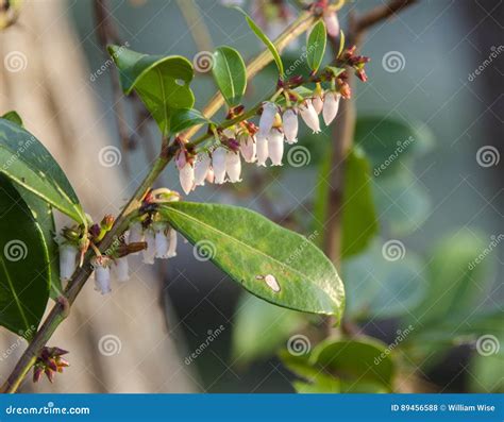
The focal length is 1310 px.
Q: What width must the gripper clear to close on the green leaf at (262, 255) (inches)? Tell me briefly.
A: roughly 0.6 inches
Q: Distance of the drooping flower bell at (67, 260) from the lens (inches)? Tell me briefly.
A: About 10.8 inches from the camera.
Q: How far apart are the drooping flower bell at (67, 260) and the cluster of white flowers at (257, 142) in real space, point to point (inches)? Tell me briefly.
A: About 2.0 inches, straight-line.
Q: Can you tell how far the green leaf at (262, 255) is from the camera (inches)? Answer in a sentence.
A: The green leaf at (262, 255) sits about 10.9 inches away.
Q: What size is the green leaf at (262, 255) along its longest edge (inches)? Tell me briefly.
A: 1.7 inches, roughly.
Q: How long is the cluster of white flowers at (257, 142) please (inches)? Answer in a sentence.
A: It comes to about 1.6 inches.
